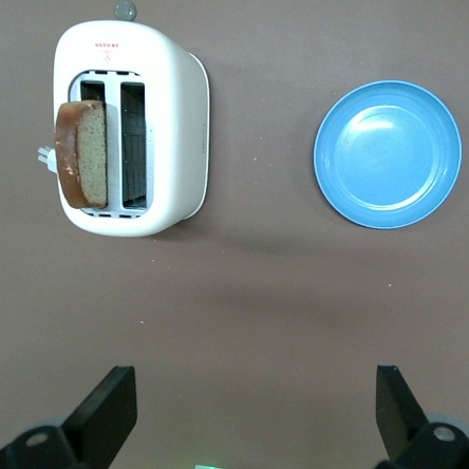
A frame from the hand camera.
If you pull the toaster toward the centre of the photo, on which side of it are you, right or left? Right.
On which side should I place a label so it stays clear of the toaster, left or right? Right.
